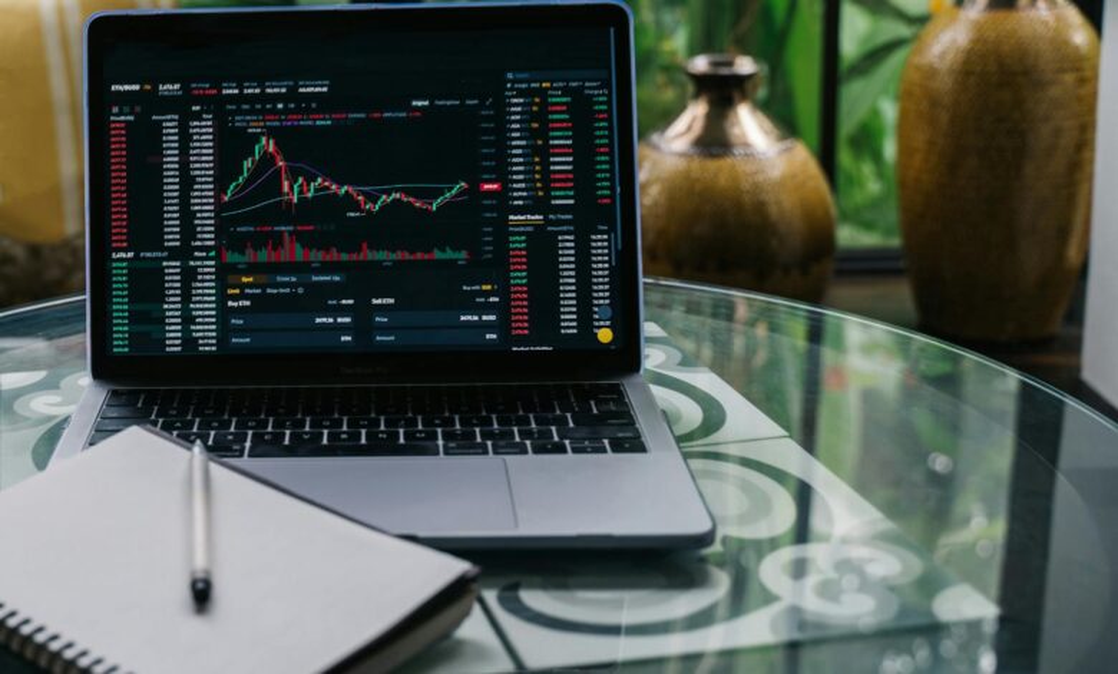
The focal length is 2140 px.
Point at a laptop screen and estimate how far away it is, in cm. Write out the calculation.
Pixel: (360, 192)
Endpoints: (93, 201), (631, 197)
Apparent size = sqrt((631 - 93)^2 + (201 - 197)^2) = 538 px
True size ≈ 30.2 cm
Distance from the camera = focal length * true size / apparent size = 2140 * 30.2 / 538 = 120.1 cm
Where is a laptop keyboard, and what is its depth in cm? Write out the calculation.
Pixel: (386, 418)
Endpoints: (98, 418), (635, 422)
Apparent size = sqrt((635 - 98)^2 + (422 - 418)^2) = 537 px
True size ≈ 28.5 cm
Distance from the camera = focal length * true size / apparent size = 2140 * 28.5 / 537 = 113.6 cm
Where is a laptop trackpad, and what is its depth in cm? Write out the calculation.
Pixel: (404, 492)
Endpoints: (241, 463), (510, 504)
Apparent size = sqrt((510 - 241)^2 + (504 - 463)^2) = 272 px
True size ≈ 13.3 cm
Distance from the camera = focal length * true size / apparent size = 2140 * 13.3 / 272 = 104.6 cm
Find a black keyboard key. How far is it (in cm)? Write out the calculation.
Pixel: (599, 433)
Endpoints: (558, 432), (639, 433)
Apparent size = sqrt((639 - 558)^2 + (433 - 432)^2) = 81 px
True size ≈ 4.2 cm
Distance from the camera = focal length * true size / apparent size = 2140 * 4.2 / 81 = 111.0 cm
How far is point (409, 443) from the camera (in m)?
1.10
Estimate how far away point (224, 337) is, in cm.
119.7
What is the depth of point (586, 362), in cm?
119.7
